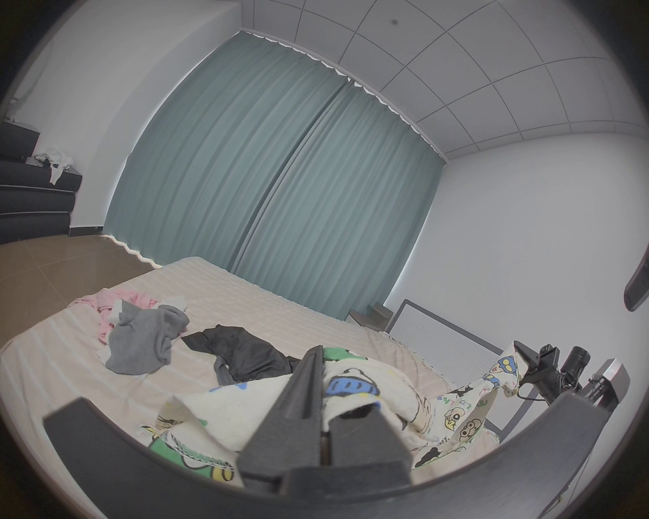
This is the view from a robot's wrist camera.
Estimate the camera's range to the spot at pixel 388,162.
1801mm
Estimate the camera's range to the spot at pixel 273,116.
1382mm
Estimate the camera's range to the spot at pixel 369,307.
2071mm
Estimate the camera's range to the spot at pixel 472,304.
1120mm
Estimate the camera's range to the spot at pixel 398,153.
1814mm
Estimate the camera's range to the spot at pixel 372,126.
1680mm
